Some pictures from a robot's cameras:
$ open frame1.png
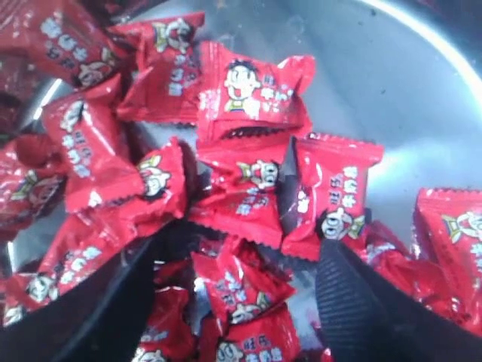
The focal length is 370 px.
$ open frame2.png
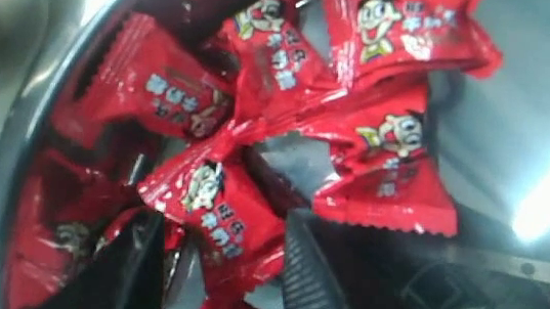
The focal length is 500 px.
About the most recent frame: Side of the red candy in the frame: right.
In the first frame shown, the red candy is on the right.
